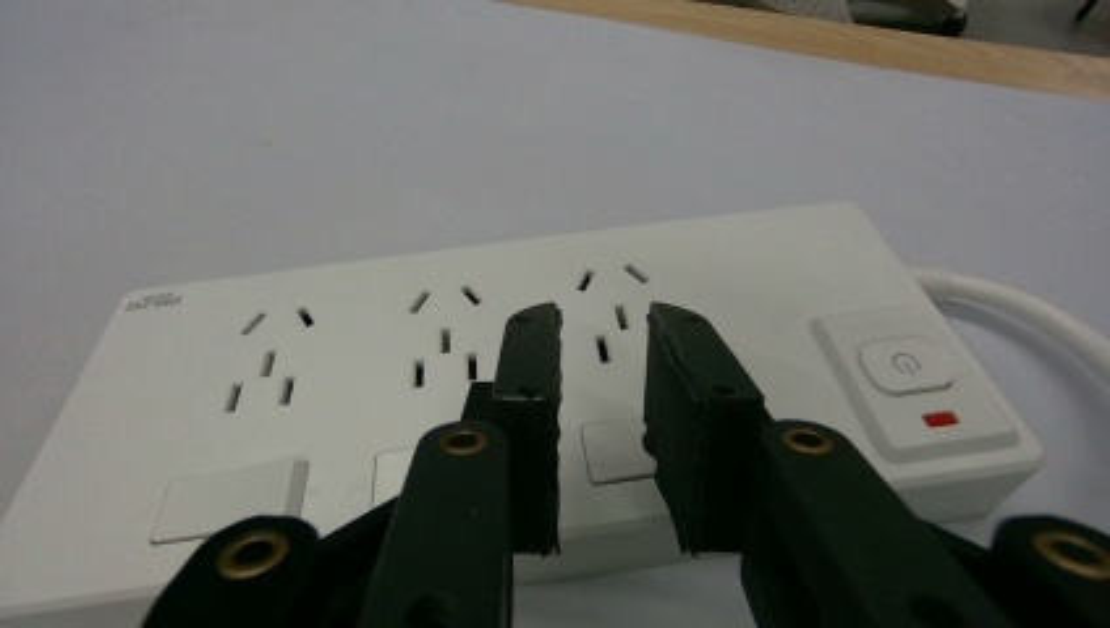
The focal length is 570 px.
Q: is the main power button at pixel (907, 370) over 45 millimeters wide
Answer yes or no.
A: no
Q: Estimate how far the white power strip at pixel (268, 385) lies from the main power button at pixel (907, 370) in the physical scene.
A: approx. 144 millimeters
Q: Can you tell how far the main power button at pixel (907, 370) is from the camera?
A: approx. 122 millimeters
